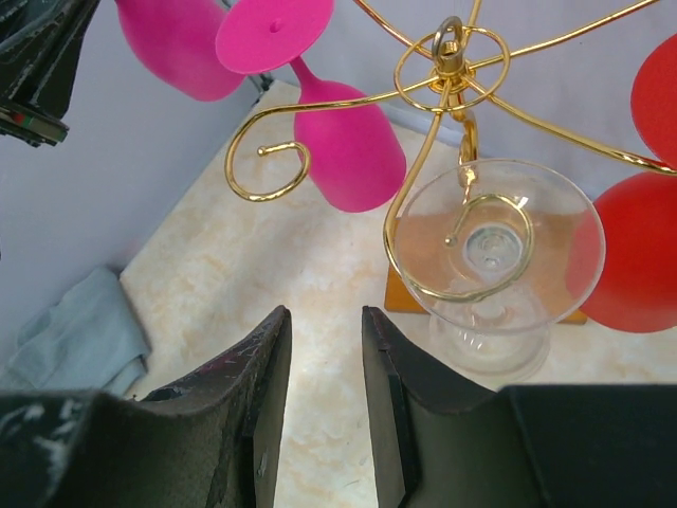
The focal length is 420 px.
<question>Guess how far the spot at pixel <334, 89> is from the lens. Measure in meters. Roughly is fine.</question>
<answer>It's about 0.29 m away.</answer>
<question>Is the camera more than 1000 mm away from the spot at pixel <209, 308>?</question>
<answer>no</answer>
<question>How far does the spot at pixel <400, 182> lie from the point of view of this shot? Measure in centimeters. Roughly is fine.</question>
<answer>Roughly 35 cm.</answer>
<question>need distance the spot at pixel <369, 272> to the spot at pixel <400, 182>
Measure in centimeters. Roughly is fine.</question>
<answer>I'd say 20 cm.</answer>
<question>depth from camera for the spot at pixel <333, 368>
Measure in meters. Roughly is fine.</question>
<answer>0.51 m.</answer>
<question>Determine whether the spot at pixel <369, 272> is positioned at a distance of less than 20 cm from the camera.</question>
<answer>no</answer>
